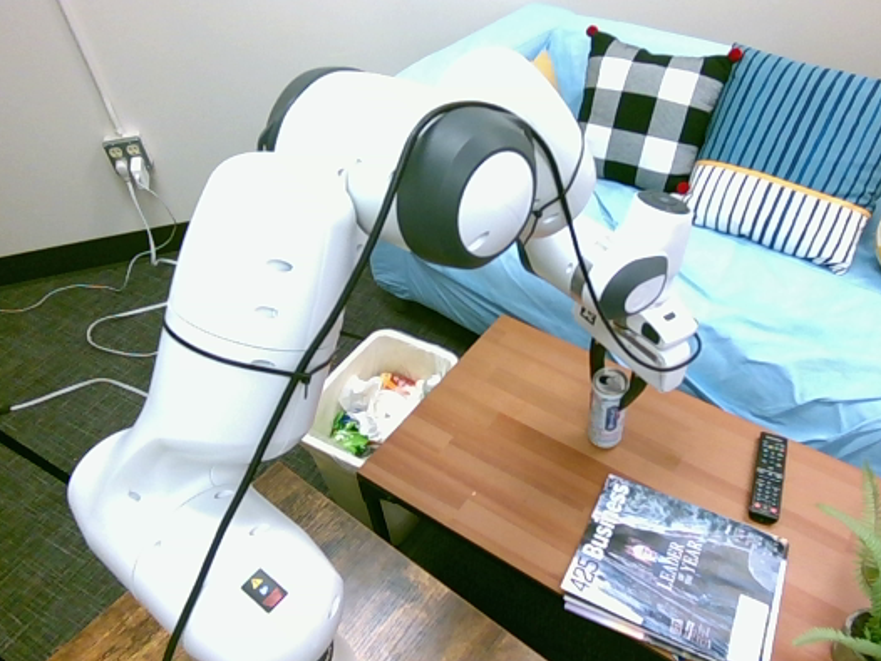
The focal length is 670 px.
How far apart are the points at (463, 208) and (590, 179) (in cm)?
22.5
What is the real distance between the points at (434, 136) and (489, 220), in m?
0.063
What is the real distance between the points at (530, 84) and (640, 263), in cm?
32.8
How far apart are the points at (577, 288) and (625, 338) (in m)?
0.176
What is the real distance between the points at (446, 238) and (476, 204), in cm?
2.8
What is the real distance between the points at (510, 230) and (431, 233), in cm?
5.0
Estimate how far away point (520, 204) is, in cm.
42.0
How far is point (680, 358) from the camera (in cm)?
88.7
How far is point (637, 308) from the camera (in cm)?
80.4
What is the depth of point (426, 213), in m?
0.411
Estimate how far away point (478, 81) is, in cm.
49.7
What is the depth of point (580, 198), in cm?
58.9
